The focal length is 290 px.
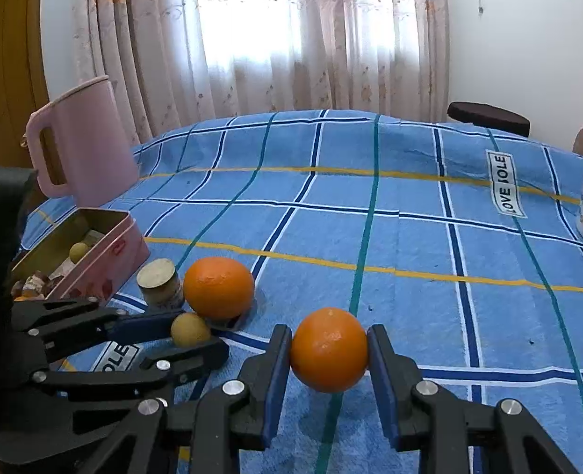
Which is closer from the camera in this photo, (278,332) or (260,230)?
(278,332)

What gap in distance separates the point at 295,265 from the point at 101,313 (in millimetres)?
143

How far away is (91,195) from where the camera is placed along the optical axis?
40.4 centimetres

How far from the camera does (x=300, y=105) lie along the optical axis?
1333 millimetres

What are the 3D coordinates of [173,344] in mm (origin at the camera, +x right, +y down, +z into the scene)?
(-81, 70, 172)

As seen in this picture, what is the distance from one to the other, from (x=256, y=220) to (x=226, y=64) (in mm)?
1062

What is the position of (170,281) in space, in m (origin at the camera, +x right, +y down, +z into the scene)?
(-0.087, 0.030, 0.190)

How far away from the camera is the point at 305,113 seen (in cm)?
38.7

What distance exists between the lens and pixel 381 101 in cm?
160.9

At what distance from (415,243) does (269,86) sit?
3.882 feet

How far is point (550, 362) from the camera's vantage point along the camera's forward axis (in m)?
0.104

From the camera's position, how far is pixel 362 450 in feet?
0.337

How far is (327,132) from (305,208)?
5.27 inches

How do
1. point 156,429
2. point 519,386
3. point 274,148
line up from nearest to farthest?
point 156,429, point 519,386, point 274,148

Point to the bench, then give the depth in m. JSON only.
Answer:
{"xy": [417, 241], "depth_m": 0.219}

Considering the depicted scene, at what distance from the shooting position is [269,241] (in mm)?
246

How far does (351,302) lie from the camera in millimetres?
179

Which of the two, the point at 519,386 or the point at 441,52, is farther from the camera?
the point at 441,52
